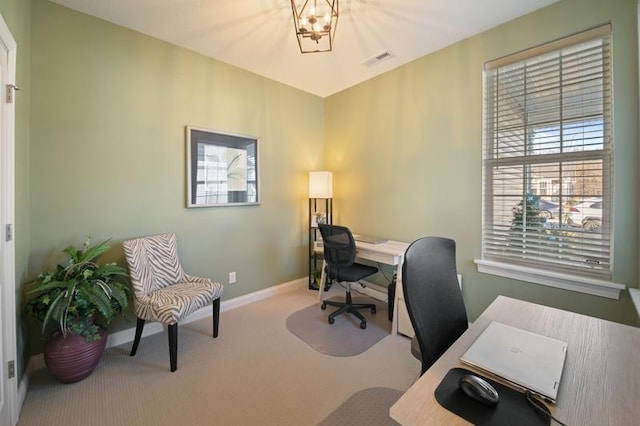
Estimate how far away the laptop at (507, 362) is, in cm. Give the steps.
Opposite edges: (461, 356), (556, 399)
True size: about 35.2 cm
Size in pixels = sqrt((556 - 461)^2 + (399 - 356)^2) = 104 px
Focal length: about 270 px
Distance from the camera = focal length * true size / size in pixels = 270 * 35.2 / 104 = 91.4 cm
